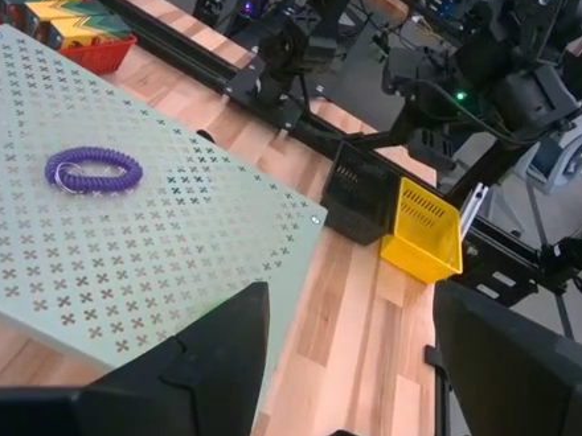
[request] Between the yellow bin at (422,227) and pixel (480,399), which is at greater depth?
[reply] yellow bin at (422,227)
[request] Of pixel (492,8) and pixel (318,131), which one is farther from the camera?
[reply] pixel (318,131)
[request] How long would a straight line from the yellow bin at (422,227) to pixel (330,218) be, in centimetres? Leave out the unit.
[reply] 19.7
[request] Is distance camera to pixel (307,37) smaller than 40cm?
[reply] no
[request] Would you say pixel (495,68) sits under 93cm away from the camera?
[reply] yes
[request] How far is pixel (39,8) from where the picture was taken, in centimetres? Leave out the unit.
[reply] 51.6
